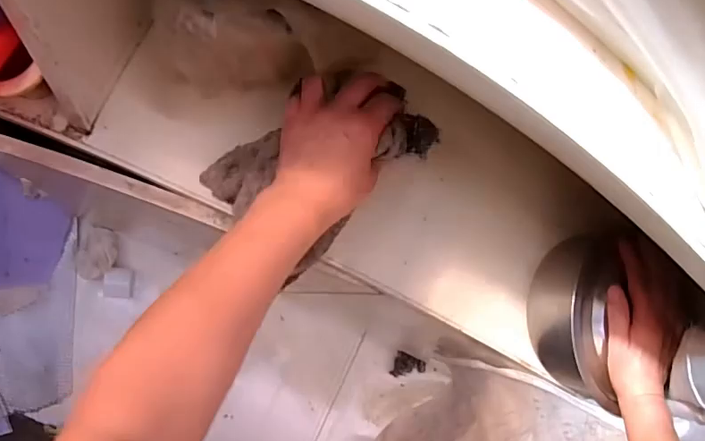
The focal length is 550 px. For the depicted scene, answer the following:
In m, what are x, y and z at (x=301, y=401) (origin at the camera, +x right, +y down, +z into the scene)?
(-0.114, 0.406, 1.190)

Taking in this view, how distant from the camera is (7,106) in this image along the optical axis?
1.451ft

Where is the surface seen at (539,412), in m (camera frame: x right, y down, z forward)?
(0.236, 0.223, 0.620)

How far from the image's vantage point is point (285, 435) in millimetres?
1163

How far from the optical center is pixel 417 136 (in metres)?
0.458

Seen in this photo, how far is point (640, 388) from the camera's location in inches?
17.49

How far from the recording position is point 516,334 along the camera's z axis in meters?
0.572

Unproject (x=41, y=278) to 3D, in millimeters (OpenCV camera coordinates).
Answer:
(-651, 96, 1024)

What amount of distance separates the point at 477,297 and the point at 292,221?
0.265 metres

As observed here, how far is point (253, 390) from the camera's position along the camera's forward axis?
1174 millimetres

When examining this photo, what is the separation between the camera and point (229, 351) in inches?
12.28

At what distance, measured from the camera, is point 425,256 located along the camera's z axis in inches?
21.77

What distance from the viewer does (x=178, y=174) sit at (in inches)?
19.17

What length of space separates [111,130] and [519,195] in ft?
1.374
